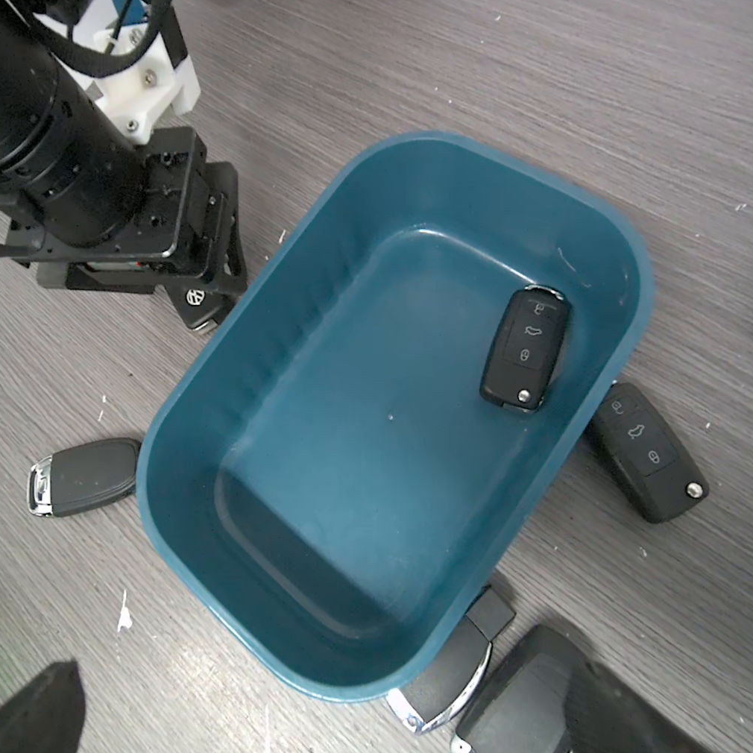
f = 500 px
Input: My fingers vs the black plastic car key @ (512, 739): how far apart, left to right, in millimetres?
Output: 74 millimetres right
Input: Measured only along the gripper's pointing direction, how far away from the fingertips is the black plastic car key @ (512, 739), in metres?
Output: about 0.073 metres
